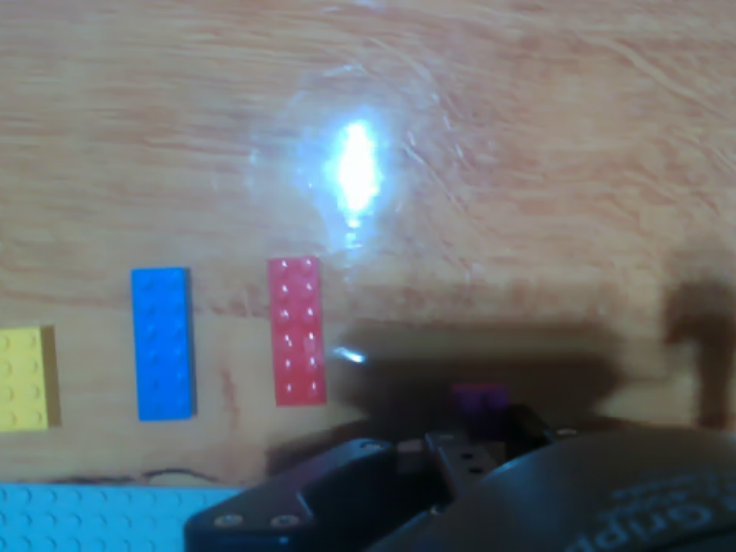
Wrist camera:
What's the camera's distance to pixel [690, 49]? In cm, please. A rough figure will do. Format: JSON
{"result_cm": 23}

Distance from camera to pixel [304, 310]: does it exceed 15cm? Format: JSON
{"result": true}

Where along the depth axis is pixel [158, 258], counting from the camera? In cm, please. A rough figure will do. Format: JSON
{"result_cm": 23}

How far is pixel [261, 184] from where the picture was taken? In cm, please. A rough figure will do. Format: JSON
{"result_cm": 23}

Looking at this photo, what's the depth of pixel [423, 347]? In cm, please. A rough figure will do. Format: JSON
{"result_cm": 23}

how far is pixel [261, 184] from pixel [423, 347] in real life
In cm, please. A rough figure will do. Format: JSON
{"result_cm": 8}

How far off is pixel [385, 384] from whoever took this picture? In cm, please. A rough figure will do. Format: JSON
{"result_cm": 23}

